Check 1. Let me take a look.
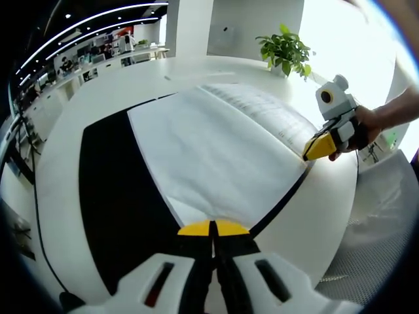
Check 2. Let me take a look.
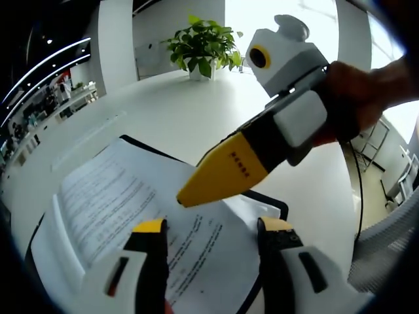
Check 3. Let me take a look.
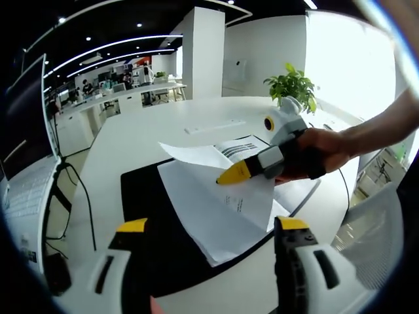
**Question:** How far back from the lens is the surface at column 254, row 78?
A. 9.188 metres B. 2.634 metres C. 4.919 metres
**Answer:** B.

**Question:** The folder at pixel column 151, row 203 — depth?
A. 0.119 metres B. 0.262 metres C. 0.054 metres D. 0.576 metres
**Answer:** B.

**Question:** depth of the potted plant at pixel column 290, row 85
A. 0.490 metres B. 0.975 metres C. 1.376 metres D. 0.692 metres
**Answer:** D.

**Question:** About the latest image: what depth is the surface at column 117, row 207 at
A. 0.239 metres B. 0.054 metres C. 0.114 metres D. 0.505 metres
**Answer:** A.

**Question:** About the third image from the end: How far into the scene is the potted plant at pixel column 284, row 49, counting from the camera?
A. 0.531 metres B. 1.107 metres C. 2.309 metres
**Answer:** A.

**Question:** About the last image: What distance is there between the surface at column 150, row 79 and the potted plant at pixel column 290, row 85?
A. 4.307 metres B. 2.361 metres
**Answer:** A.

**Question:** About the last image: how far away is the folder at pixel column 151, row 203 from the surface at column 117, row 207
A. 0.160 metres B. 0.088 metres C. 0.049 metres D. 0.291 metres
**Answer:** B.

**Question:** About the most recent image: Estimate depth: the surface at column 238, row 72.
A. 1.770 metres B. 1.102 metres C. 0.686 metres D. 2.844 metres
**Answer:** D.

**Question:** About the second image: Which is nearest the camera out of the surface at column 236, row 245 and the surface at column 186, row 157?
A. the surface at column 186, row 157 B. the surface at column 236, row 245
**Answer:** B.

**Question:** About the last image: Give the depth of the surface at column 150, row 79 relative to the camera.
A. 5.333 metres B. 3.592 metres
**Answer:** B.

